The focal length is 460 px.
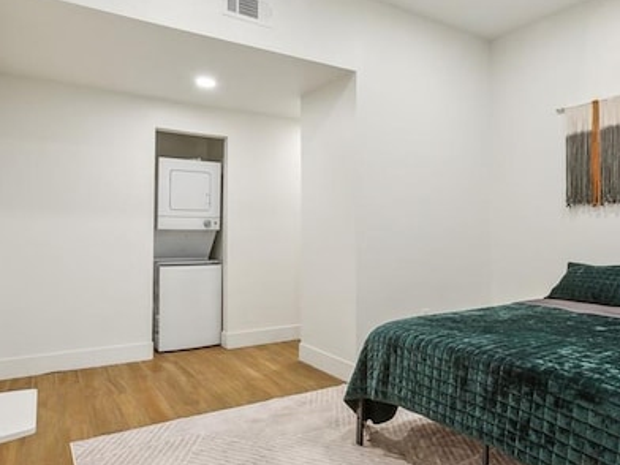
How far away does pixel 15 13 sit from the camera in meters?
2.97

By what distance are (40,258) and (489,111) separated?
13.7 feet

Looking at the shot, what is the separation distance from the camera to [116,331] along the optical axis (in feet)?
14.1

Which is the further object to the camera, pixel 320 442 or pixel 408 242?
pixel 408 242

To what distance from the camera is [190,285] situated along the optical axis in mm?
4693

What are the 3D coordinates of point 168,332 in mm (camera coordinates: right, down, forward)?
(-1326, 972, 4584)

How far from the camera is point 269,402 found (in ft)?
10.2

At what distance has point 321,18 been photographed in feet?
11.5

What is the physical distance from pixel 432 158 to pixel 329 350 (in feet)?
6.13

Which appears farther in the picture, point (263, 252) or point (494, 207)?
point (263, 252)

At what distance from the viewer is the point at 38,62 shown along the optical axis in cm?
373

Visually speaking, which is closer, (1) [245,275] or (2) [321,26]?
(2) [321,26]

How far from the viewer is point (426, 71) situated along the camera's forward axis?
155 inches

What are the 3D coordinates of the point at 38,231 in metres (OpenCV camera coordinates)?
(-2.19, 0.01, 4.10)

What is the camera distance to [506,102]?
415 cm

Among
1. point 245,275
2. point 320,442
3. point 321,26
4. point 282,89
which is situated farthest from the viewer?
point 245,275

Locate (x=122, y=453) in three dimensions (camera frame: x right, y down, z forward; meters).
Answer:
(-0.94, 1.14, 2.45)

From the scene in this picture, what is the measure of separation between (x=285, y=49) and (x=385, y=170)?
3.78ft

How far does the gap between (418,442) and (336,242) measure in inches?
70.0

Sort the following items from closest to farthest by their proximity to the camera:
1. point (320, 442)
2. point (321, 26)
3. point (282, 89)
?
point (320, 442) → point (321, 26) → point (282, 89)

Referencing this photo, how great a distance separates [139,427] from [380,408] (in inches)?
55.6

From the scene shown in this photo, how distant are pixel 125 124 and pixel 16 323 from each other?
6.20ft

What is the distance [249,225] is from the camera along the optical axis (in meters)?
4.94
